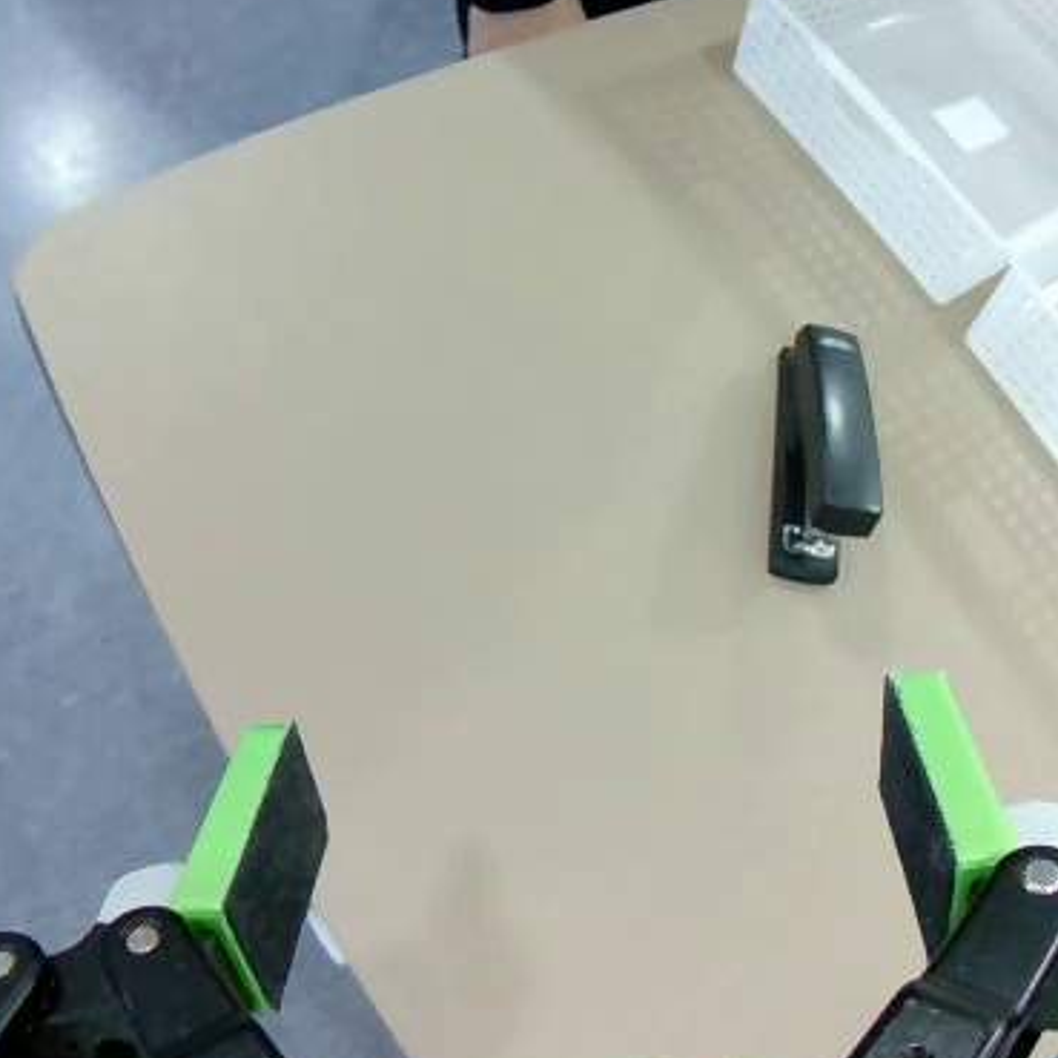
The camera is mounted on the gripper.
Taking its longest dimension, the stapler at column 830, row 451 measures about 12 cm.
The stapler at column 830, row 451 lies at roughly 43 cm from the camera.
